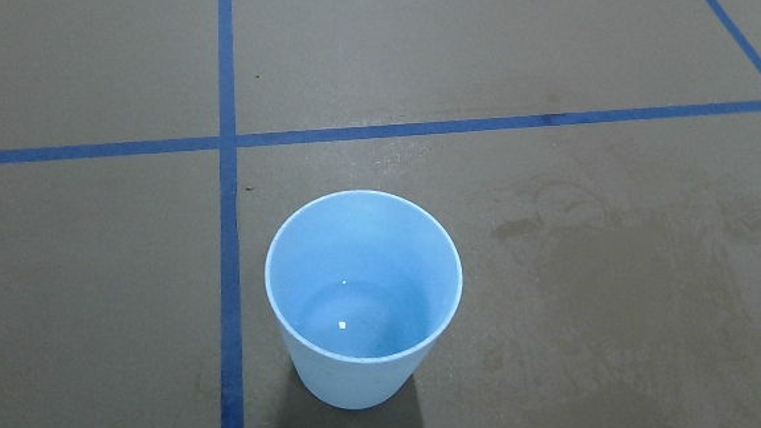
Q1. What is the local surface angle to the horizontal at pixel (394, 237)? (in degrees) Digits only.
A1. 83

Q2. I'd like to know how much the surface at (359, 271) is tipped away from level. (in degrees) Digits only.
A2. 81

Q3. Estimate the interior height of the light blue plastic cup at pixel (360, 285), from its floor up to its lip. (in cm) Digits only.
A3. 7.9

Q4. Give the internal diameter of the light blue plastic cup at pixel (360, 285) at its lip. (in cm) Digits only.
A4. 7.4

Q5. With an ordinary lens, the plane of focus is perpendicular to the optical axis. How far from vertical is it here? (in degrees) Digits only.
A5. 55

